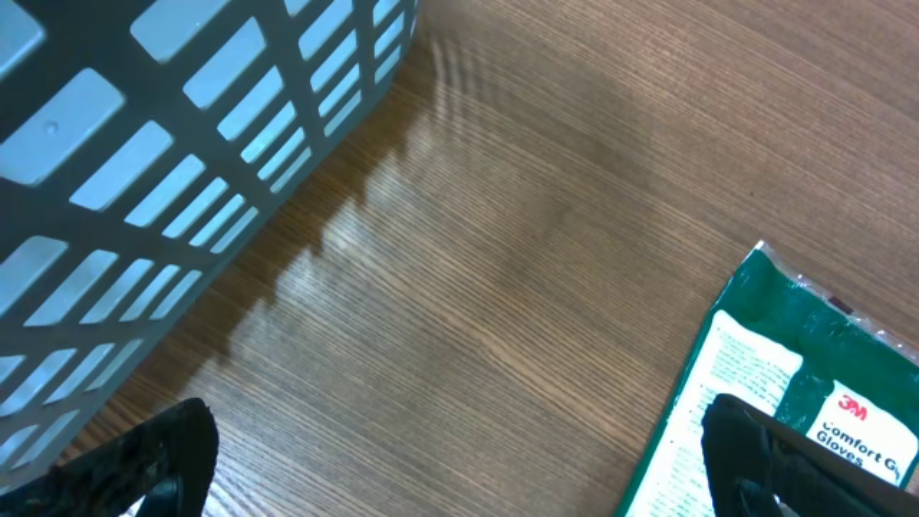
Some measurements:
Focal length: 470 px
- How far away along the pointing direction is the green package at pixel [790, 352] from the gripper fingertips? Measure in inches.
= 5.4
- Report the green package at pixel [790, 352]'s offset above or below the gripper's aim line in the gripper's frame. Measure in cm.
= down: 8.7
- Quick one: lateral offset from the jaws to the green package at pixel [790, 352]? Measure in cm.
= right: 18.3
